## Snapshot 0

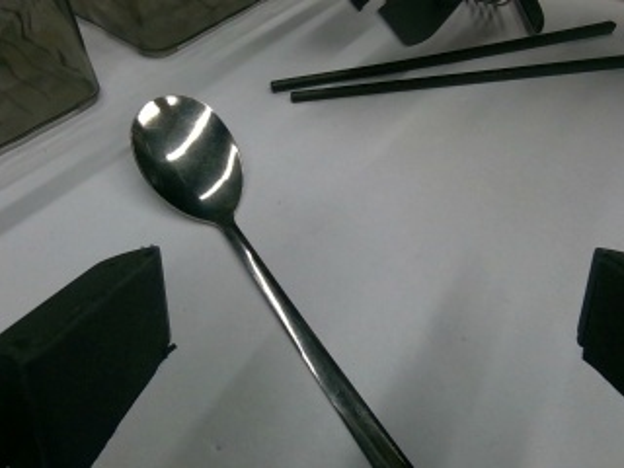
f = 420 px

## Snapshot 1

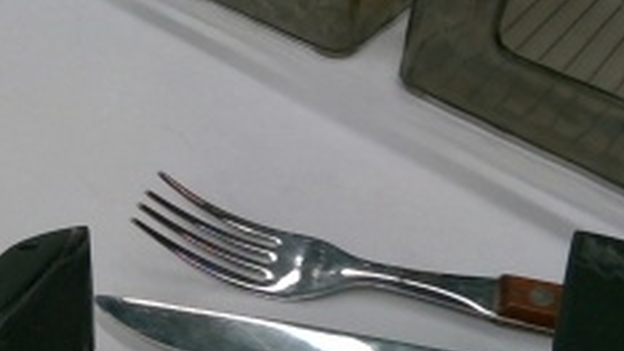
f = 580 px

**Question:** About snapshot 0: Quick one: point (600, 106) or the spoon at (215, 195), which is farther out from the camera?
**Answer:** Point (600, 106).

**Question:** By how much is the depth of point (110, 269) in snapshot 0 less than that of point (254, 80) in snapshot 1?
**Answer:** 159 mm.

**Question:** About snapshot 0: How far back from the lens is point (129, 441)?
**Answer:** Approx. 113 mm.

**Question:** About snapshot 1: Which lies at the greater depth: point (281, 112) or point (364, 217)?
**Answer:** Point (281, 112).

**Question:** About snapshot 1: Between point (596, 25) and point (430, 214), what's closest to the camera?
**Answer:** Point (430, 214).

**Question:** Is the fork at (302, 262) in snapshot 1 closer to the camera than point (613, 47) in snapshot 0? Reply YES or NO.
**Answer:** YES.

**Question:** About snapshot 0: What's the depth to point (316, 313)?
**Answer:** Approx. 139 mm.

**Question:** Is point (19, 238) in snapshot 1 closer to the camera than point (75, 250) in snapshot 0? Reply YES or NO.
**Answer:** NO.

